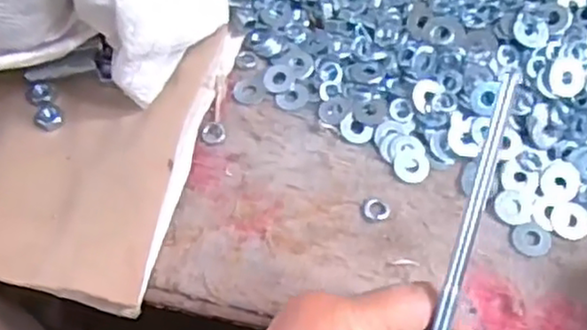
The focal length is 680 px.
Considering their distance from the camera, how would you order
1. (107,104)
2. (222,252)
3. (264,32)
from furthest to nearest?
(264,32) → (107,104) → (222,252)

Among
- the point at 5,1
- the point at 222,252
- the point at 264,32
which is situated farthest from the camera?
the point at 264,32

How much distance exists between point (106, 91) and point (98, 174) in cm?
5.7

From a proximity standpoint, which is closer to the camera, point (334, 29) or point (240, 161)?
point (240, 161)

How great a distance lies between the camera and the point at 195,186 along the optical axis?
14.27 inches

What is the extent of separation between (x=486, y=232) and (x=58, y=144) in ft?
0.76

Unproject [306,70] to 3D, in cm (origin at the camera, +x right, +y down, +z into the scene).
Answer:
(0.7, -5.5, 40.2)

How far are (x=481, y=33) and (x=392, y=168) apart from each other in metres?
0.09

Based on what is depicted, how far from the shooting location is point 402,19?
1.355 ft

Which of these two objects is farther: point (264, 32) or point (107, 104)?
point (264, 32)

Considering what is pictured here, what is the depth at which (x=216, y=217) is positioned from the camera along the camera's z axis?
35.2cm

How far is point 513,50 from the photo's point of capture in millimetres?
385

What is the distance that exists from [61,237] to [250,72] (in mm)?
145

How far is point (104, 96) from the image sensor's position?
38.6 centimetres

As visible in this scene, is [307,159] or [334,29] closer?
[307,159]

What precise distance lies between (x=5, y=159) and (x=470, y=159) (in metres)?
0.25

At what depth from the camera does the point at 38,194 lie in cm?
35.2

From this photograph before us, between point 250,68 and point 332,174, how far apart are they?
85mm

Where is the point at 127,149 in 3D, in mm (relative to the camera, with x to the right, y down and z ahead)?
(-89, -8, 363)

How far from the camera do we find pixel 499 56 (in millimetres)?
385

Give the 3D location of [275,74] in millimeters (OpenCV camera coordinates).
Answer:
(-11, -53, 401)

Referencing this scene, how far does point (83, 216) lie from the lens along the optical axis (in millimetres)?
343

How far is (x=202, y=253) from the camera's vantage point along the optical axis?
342 millimetres
